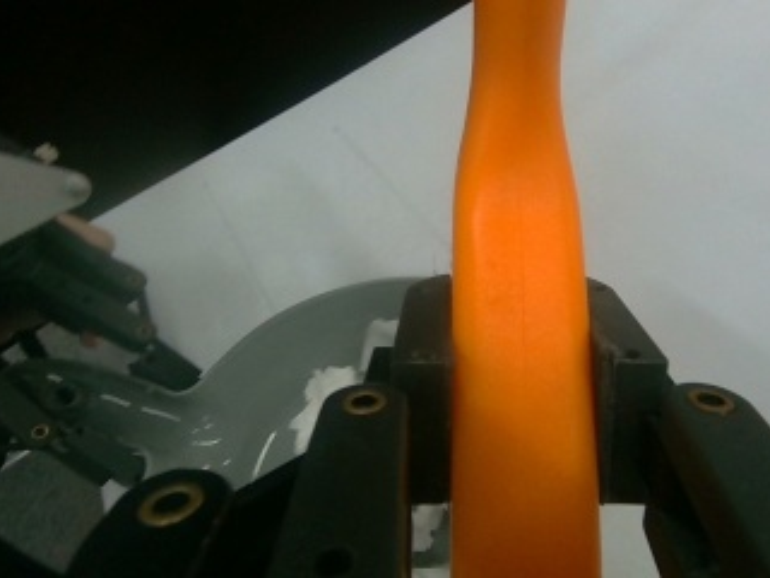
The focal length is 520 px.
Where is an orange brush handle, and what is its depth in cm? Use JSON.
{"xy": [525, 456], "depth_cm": 7.9}
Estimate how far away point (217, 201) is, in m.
0.331
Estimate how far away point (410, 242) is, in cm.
27.9
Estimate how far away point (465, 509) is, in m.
0.078
